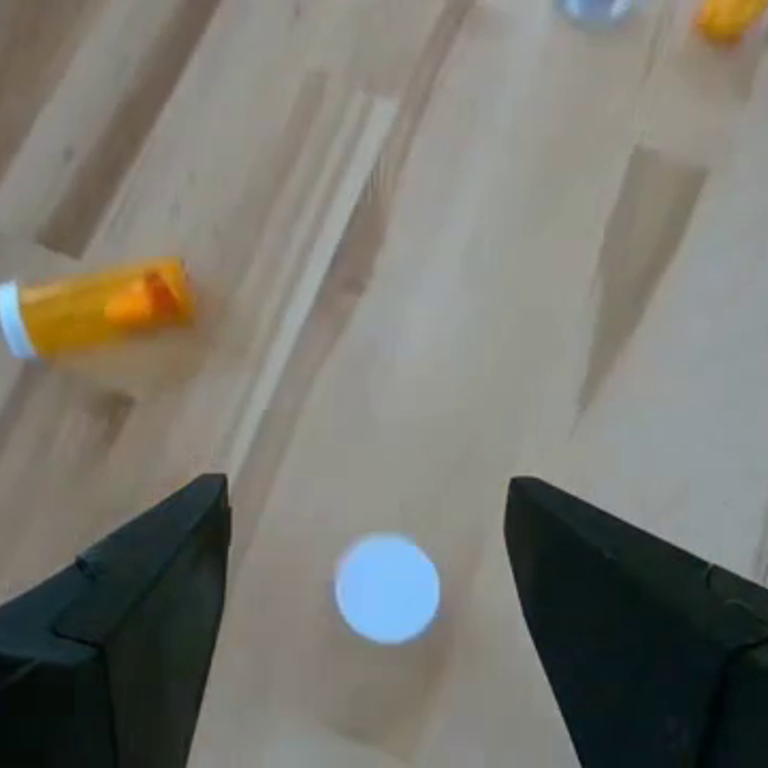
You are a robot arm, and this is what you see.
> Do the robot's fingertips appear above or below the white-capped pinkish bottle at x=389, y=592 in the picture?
Above
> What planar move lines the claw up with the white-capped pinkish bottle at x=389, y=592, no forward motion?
0.8 centimeters right / 5.1 centimeters down
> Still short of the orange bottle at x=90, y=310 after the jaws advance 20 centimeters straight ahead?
No
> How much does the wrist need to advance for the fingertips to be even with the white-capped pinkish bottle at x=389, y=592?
4.9 centimeters
